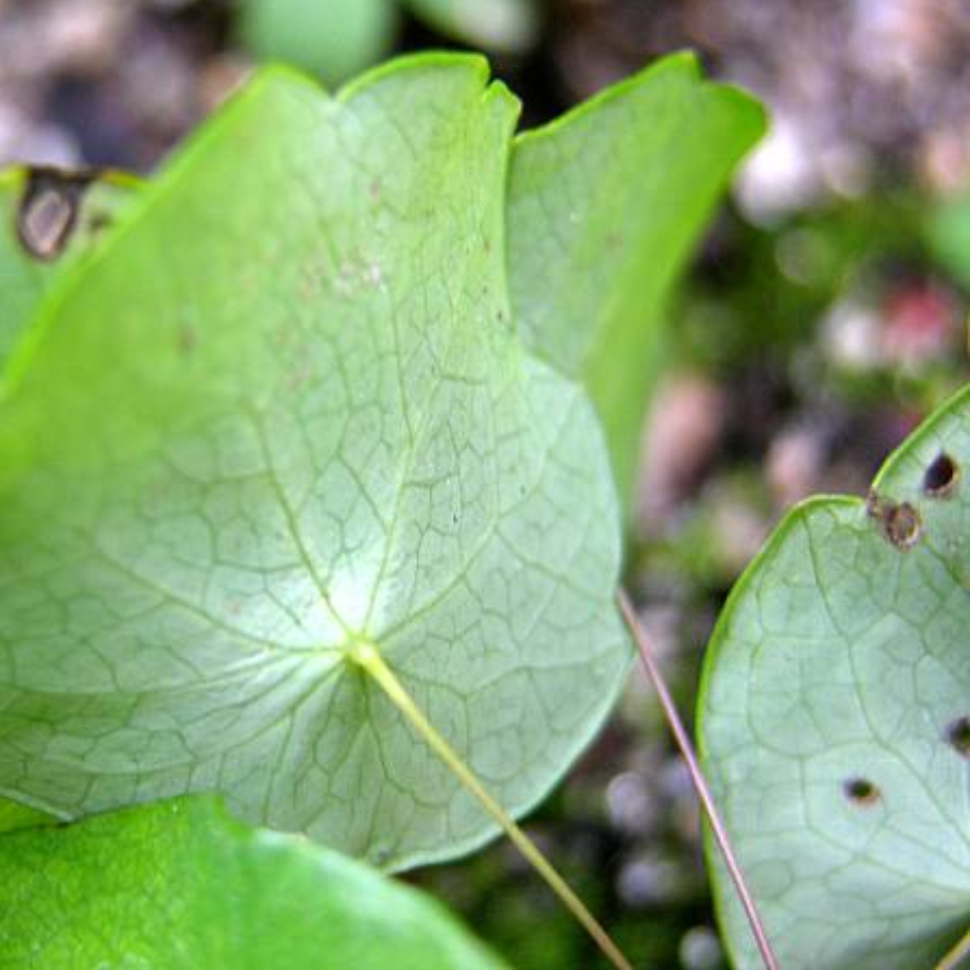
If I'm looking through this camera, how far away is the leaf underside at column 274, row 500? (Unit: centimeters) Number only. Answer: 12.2
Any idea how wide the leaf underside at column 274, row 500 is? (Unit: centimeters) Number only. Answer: 3.7
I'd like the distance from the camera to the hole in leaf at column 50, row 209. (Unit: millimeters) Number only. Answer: 123
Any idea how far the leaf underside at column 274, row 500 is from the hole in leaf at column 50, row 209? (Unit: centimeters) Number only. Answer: 1.9
